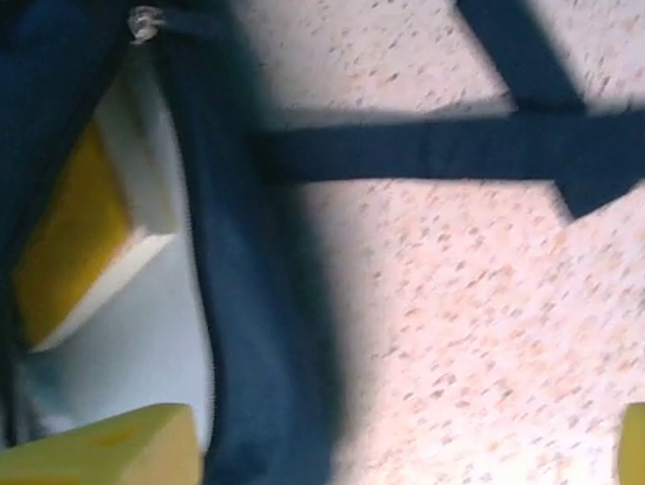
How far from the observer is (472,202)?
239mm

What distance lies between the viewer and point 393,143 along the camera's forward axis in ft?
0.85

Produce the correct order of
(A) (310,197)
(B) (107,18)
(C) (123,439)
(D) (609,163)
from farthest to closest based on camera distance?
(A) (310,197) > (B) (107,18) > (D) (609,163) > (C) (123,439)

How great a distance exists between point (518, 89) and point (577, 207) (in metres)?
0.05

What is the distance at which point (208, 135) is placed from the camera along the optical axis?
261 mm

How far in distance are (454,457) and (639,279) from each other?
0.348 feet

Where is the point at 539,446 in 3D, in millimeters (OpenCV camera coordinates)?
(79, 74, 230)

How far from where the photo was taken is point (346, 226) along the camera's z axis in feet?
0.93

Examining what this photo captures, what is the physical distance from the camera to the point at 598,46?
0.652 ft

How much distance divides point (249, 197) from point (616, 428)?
16.2cm

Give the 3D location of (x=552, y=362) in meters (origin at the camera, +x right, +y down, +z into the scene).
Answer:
(0.081, 0.043, 0.223)

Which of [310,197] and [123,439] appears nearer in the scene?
[123,439]

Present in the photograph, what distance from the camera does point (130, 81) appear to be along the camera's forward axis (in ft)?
0.90

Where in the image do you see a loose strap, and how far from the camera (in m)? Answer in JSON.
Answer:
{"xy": [475, 146], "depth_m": 0.233}

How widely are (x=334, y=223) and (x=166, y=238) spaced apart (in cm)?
7.2

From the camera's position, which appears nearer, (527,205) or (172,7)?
(527,205)

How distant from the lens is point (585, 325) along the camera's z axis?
21.3cm

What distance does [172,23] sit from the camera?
25.7cm
